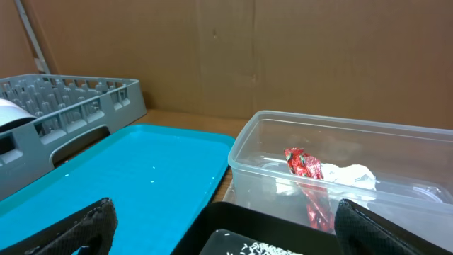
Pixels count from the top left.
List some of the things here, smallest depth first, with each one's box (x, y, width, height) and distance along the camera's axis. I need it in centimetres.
- red foil wrapper: [285, 148, 49, 84]; 26.3 cm
- black tray: [172, 202, 168, 53]; 30.4 cm
- white crumpled tissue: [321, 164, 55, 44]; 34.1 cm
- clear plastic container: [229, 111, 224, 140]; 37.3 cm
- blue plastic tray: [0, 125, 234, 129]; 41.1 cm
- gray dish rack: [0, 74, 147, 126]; 48.1 cm

